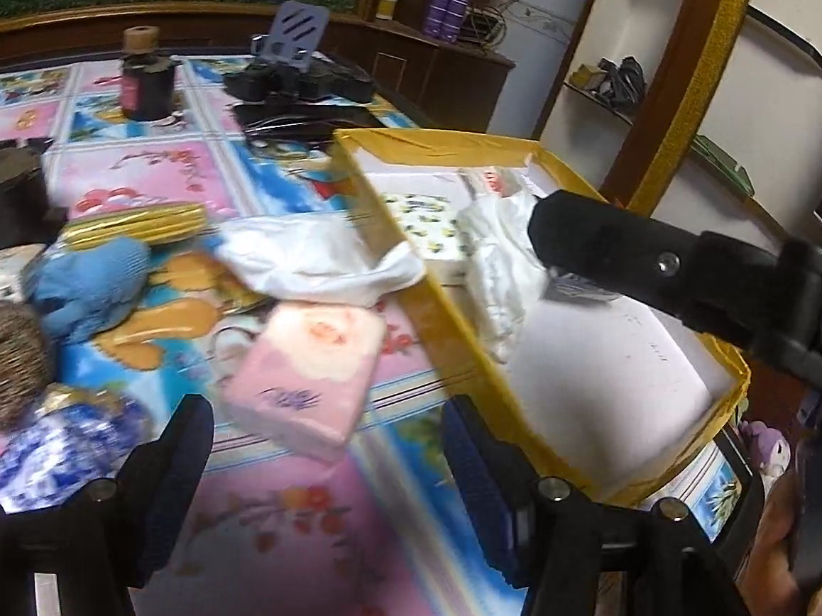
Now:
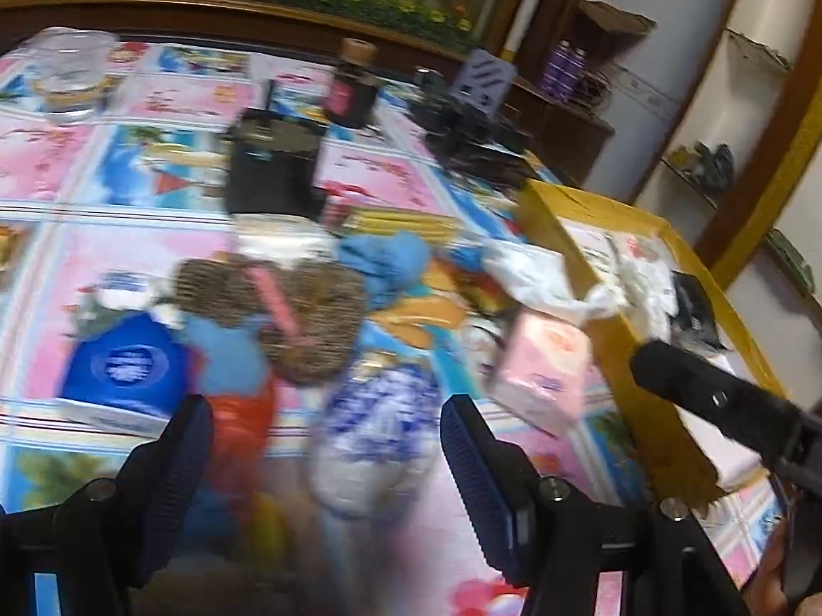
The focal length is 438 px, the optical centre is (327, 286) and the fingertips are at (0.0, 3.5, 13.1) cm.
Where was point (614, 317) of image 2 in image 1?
[423, 283]
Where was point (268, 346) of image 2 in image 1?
out of view
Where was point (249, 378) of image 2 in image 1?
out of view
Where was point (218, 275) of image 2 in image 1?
out of view
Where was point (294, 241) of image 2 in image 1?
out of view
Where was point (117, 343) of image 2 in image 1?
out of view
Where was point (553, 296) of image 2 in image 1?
[306, 277]
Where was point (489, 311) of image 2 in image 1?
[243, 306]
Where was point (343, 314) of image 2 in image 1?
[5, 358]
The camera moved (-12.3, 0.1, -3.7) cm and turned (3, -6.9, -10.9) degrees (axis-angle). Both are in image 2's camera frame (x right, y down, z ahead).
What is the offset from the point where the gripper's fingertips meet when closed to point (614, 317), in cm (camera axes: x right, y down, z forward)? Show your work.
Match in image 1: (423, 283)
Lens distortion: too large to triangulate
Depth: about 25.6 cm
Right of the camera: about 19.9 cm
Down from the camera: about 2.1 cm
Offset = (right, down, depth) - fingertips = (19.9, 2.1, 25.6) - (0.0, 3.5, 13.1) = (19.9, -1.4, 12.5) cm
Between the fingers? no
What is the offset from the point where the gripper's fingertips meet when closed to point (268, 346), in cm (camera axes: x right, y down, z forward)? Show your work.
Match in image 1: out of view, so can't triangulate
Depth: about 17.3 cm
Right of the camera = (x - centre x) * depth / focal length = (268 - 327) * 17.3 / 438 = -2.3 cm
Down from the camera = (y - centre y) * depth / focal length = (346 - 286) * 17.3 / 438 = 2.4 cm
Offset = (right, down, depth) - fingertips = (-2.3, 2.4, 17.3) - (0.0, 3.5, 13.1) = (-2.3, -1.1, 4.2) cm
Between the fingers? no
